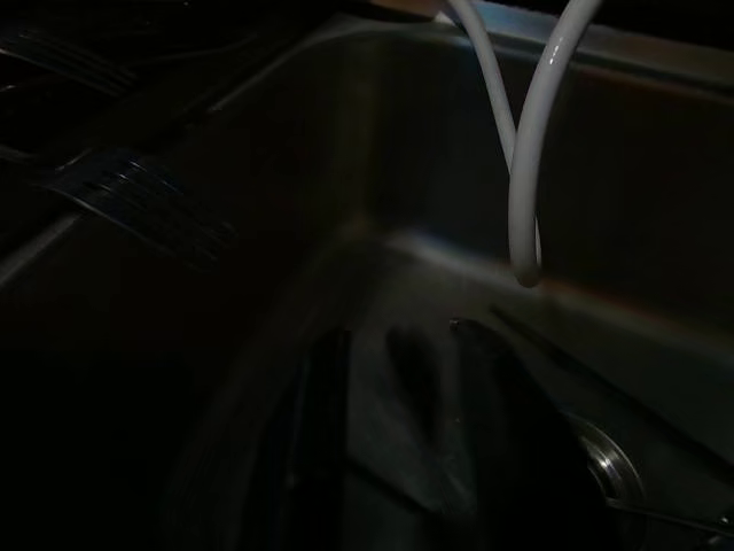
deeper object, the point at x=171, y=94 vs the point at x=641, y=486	The point at x=641, y=486.
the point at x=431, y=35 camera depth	30 centimetres.
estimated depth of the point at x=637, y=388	36 centimetres.
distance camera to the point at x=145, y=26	20 centimetres.
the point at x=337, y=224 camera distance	38 centimetres.
